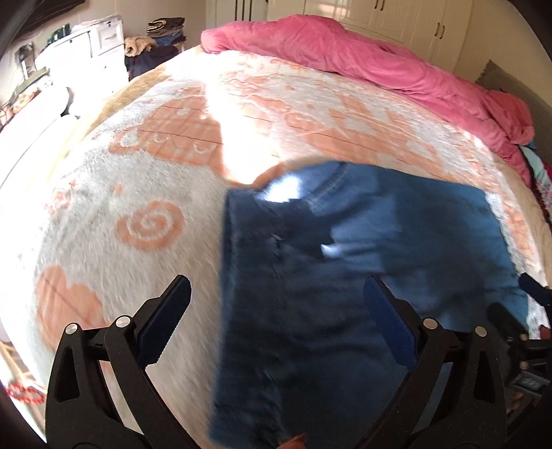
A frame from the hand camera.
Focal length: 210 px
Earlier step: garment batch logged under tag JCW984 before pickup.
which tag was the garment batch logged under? The batch was logged under tag JCW984.
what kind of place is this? It looks like a bedroom, with cabinets in the background.
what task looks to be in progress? It looks like a piece of clothing is being handled, probably to be folded or laid flat.
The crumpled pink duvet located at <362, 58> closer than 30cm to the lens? No
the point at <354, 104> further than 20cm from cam Yes
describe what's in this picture A dark blue garment is spread out on a bed with a pale orange-patterned cover, with bunched pink fabric along the far side and black gripper parts in the foreground.
